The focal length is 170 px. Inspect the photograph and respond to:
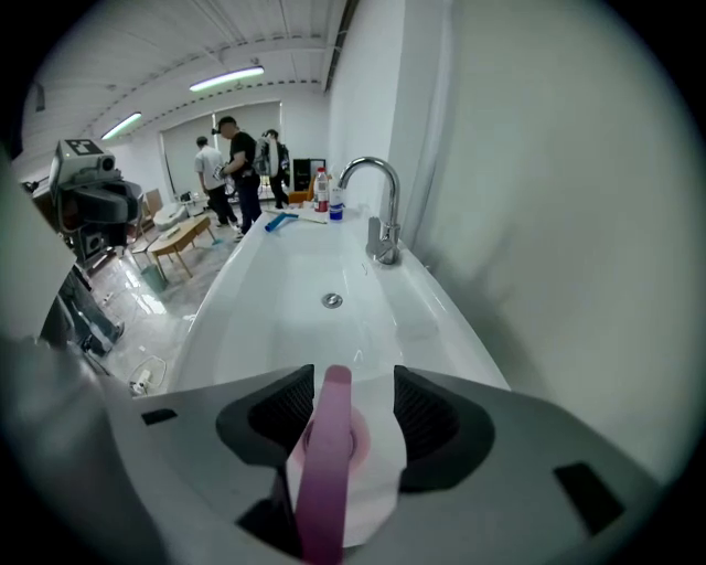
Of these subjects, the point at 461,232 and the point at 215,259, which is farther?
the point at 215,259

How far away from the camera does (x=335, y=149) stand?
5.423ft

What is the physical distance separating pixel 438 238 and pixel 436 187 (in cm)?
19.6

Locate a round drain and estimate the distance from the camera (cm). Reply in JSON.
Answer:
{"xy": [332, 300], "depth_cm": 49.3}

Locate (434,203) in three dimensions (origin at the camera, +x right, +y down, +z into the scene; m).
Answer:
(0.307, -0.313, 0.550)

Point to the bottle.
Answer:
(328, 441)

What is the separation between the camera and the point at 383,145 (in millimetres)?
507

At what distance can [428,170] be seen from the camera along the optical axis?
52.3 cm

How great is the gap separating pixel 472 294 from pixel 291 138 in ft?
13.90

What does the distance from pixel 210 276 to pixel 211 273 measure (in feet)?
0.21

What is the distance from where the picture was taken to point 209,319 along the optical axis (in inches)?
10.48

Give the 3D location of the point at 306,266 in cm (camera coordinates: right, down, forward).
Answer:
(-16.5, -7.5, 58.7)

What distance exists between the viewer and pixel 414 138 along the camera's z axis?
451 millimetres

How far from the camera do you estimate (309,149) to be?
2912 millimetres

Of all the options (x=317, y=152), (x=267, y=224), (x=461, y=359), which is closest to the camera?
(x=461, y=359)

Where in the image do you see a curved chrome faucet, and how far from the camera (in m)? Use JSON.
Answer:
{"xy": [394, 206], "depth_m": 0.363}

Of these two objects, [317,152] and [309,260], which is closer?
[309,260]

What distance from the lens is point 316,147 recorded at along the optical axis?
2.89 meters

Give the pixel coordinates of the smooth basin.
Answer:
(276, 276)

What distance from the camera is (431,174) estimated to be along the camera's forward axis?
1.728ft

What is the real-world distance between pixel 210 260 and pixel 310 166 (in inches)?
109.52
